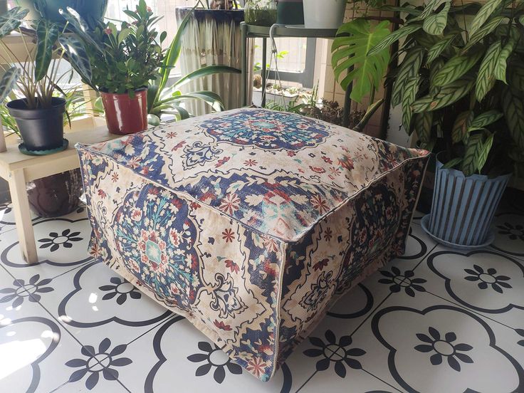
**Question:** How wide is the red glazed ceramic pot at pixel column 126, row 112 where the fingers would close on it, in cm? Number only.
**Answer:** 10.6

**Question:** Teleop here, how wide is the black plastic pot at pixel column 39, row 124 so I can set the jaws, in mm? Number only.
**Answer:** 133

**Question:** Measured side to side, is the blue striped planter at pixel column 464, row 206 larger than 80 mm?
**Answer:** yep

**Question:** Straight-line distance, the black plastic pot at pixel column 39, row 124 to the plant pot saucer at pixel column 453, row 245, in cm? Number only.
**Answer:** 103.8

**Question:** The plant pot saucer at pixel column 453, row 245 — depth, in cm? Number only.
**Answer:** 150.0

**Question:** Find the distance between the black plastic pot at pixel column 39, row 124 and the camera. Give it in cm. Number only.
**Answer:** 133.3

